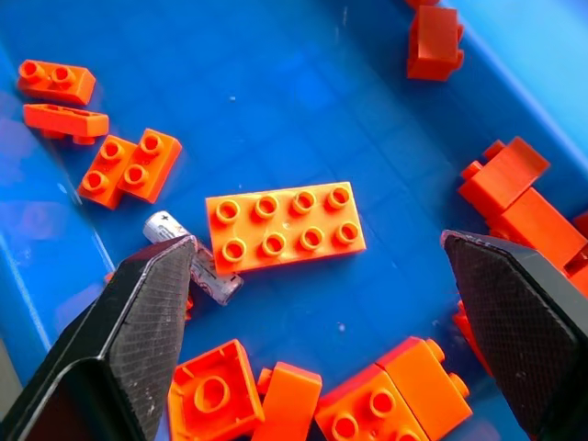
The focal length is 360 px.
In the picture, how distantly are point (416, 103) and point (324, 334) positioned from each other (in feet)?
0.376

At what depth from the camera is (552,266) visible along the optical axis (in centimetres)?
6.9

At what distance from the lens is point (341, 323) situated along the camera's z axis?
0.147m

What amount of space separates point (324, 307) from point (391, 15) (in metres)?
0.151

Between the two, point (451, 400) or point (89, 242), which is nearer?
point (451, 400)

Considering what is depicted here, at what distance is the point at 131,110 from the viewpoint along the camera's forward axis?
0.564 feet

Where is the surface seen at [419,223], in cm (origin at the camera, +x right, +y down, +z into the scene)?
(5.6, 0.1, 15.6)

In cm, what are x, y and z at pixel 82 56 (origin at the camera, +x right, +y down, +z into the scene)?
(-10.4, -8.2, 17.9)

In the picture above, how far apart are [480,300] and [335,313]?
0.235 feet

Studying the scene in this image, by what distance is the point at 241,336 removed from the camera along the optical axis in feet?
0.478

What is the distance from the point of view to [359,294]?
0.491ft

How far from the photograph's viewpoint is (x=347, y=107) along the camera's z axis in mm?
172

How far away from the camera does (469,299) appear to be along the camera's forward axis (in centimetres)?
9.0

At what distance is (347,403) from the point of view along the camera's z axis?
124 mm

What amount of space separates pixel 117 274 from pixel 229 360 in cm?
7.4

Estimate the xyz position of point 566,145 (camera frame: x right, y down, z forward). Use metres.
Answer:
(0.121, -0.033, 0.157)

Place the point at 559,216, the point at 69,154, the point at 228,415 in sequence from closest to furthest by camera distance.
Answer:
the point at 228,415, the point at 559,216, the point at 69,154

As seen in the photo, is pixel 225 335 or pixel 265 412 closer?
pixel 265 412

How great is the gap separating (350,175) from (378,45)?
0.072m

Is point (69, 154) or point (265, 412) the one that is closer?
point (265, 412)

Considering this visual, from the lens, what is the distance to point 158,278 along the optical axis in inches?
2.97

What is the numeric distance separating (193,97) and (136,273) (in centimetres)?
12.6

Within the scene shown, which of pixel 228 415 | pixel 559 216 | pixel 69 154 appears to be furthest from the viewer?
pixel 69 154
